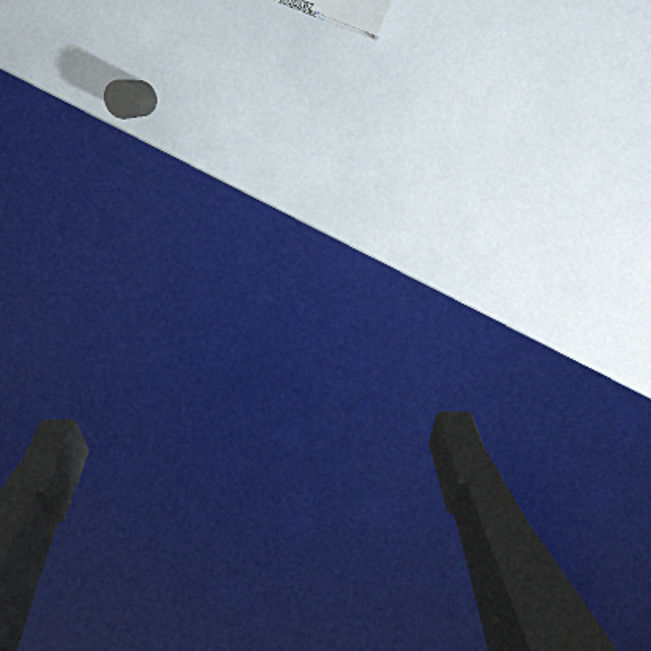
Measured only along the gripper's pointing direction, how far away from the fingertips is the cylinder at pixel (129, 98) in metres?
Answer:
0.215
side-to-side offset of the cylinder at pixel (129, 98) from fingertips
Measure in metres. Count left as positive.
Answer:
+0.084
